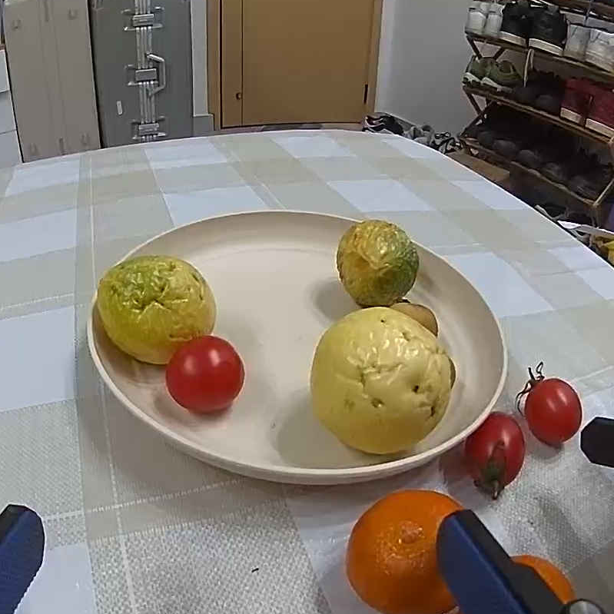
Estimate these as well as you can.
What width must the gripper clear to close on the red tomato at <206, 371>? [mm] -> approximately 35 mm
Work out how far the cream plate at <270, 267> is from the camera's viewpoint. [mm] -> approximately 315 mm
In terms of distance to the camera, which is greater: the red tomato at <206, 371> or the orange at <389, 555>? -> the red tomato
